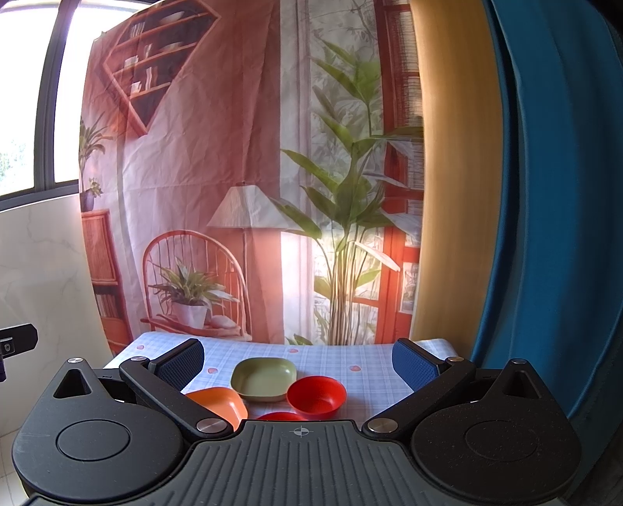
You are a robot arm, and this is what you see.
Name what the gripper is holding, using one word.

Nothing

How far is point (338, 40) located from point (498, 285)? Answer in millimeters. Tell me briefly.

Close to 825 mm.

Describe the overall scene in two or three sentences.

A black gripper faces a table covered with a light checked cloth that holds a few colourful dishes. Behind it hangs a printed backdrop of a room with a chair, a lamp and leafy plants. There is a window on the left and a blue curtain on the right.

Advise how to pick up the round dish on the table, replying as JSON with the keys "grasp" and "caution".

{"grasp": "pinch the rim with one jaw inside and one outside", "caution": "close gently and avoid knocking the neighbouring dishes"}

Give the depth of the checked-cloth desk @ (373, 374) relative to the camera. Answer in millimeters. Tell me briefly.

650 mm from the camera.

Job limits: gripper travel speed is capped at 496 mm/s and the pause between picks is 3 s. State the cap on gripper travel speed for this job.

496 mm/s

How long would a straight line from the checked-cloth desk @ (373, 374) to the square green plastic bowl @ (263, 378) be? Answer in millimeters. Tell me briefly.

approx 261 mm

